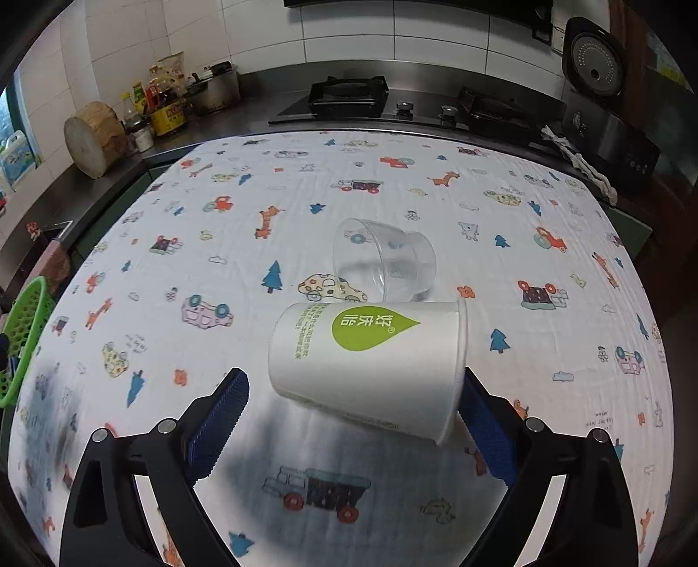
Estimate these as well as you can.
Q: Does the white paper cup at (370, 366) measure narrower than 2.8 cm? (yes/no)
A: No.
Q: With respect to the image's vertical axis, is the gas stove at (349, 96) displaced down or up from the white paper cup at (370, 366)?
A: Up.
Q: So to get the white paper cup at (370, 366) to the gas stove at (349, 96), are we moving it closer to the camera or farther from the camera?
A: Farther.
